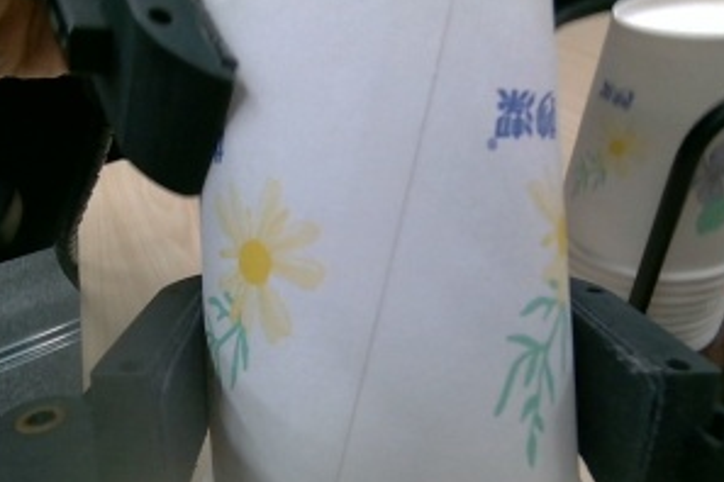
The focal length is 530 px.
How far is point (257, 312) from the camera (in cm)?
6.1
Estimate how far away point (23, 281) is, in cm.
151.4
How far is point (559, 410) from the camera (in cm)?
6.4
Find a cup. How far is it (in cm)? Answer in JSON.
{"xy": [386, 234], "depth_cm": 5.5}
